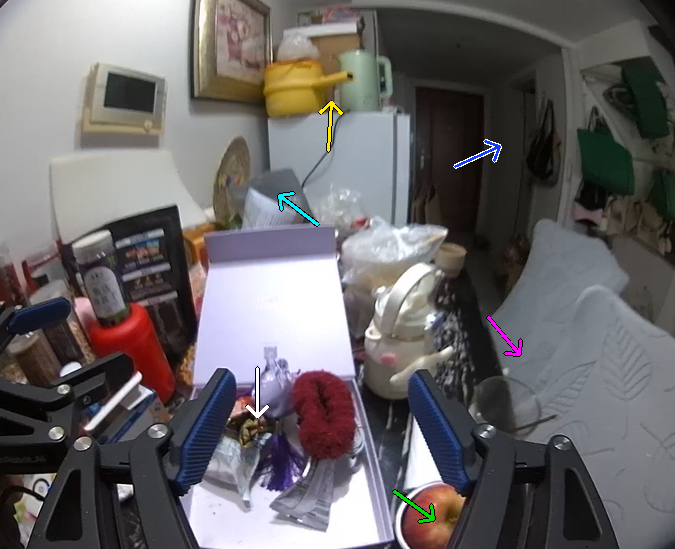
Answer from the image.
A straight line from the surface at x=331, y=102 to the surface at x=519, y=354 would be 109 centimetres long.
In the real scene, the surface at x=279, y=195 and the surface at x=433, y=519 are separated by 60 centimetres, point to point.
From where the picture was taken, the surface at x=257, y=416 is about 28 centimetres away.
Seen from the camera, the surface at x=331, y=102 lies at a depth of 100 centimetres.
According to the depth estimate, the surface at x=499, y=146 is 279 centimetres from the camera.
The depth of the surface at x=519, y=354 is 64 centimetres.
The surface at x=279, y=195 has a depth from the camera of 59 centimetres.
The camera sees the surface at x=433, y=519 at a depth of 17 centimetres.
